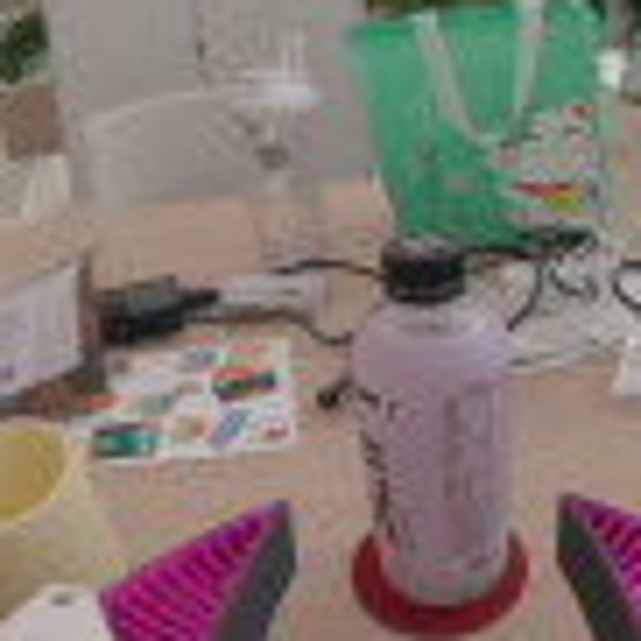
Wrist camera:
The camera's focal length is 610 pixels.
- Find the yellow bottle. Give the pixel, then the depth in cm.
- not in view
- Locate a red coaster and estimate the distance from the camera (cm).
- (x=440, y=616), 26.6 centimetres
